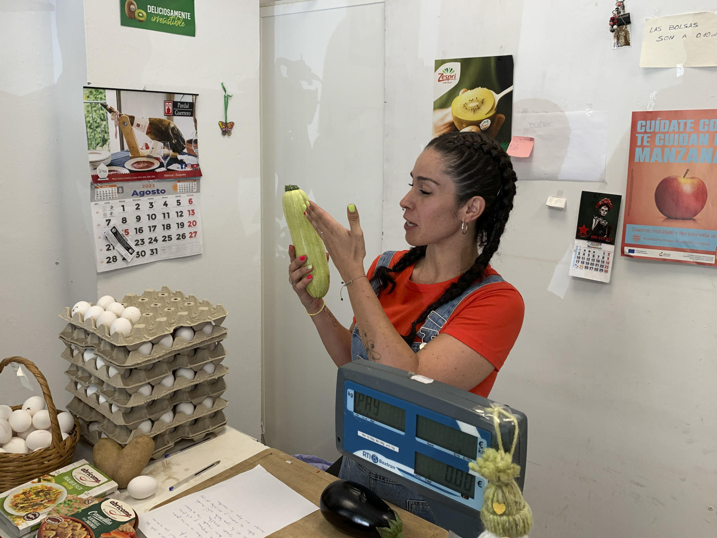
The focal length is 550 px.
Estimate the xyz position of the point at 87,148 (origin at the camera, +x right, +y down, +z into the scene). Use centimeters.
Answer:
(-103, -46, 208)

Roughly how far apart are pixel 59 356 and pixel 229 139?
1206 mm

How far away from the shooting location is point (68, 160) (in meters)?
2.19

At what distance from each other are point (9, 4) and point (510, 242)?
6.88 ft

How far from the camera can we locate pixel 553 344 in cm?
218

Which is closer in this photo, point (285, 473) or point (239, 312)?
point (285, 473)

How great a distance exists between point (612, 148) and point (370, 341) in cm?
126

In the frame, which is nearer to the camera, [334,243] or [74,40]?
[334,243]

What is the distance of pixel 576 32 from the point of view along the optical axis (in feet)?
6.57

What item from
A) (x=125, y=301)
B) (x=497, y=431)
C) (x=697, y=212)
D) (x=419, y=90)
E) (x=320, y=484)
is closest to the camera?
(x=497, y=431)

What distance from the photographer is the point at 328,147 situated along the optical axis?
2.73 meters

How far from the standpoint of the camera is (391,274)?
1671 mm

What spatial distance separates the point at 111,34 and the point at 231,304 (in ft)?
4.23

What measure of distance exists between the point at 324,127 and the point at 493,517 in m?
2.33

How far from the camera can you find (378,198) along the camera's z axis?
2.62 meters

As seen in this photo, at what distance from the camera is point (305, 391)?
3.01m

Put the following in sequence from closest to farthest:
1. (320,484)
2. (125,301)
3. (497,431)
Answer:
(497,431) < (320,484) < (125,301)

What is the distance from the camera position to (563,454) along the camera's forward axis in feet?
7.18

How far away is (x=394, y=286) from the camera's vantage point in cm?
164

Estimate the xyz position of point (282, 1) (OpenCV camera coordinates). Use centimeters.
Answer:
(-38, -133, 274)

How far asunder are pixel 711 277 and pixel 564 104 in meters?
0.79

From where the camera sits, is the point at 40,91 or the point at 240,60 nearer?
the point at 40,91

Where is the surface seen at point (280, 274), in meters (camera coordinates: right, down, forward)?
(-0.43, 0.03, 3.01)
